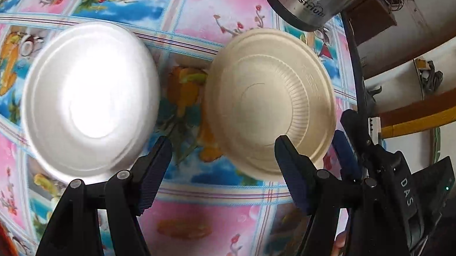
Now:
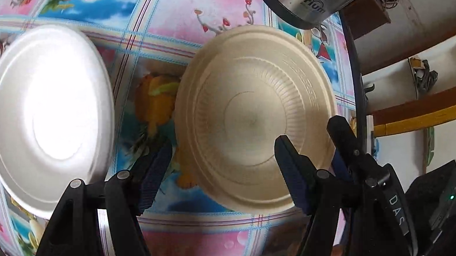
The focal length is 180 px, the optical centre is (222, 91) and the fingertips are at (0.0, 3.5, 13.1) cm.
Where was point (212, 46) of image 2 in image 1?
[230, 46]
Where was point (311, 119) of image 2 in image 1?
[314, 109]
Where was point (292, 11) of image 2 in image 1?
[297, 16]
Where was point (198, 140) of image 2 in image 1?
[219, 120]
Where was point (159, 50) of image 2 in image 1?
[187, 47]
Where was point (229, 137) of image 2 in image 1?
[246, 119]
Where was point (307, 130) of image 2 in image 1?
[310, 118]
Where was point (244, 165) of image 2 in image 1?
[258, 144]
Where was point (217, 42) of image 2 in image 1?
[233, 42]
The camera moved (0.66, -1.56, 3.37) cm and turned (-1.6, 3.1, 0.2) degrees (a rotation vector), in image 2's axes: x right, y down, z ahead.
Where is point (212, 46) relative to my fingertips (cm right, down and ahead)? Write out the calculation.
Same point in image 1: (230, 46)
Lens distortion: small
With the camera's turn undone = (230, 46) rotated by (1.6, -3.1, -0.2) degrees = (220, 41)
Parallax in x = 220 - 212 = 8 px, too small to triangulate
Depth by eye ~ 11.6 cm
Right of the camera = (x - centre x) * depth / focal length = (212 - 222) * 11.6 / 180 = -0.6 cm
Down from the camera = (y - centre y) * depth / focal length = (46 - 91) * 11.6 / 180 = -2.9 cm
Offset = (right, down, depth) - fingertips = (-0.6, -2.9, 11.6) - (0.0, 3.5, 13.1) = (-0.6, -6.4, -1.5) cm
Between the fingers? no
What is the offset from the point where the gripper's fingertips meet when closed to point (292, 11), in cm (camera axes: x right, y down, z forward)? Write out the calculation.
Same point in image 1: (297, 16)
Lens distortion: too large to triangulate
Depth by eye ~ 19.9 cm
Right of the camera ~ 8.8 cm
Down from the camera ~ -10.0 cm
Offset = (right, down, depth) - fingertips = (8.8, -10.0, 19.9) - (0.0, 3.5, 13.1) = (8.8, -13.5, 6.8) cm
Between the fingers? no
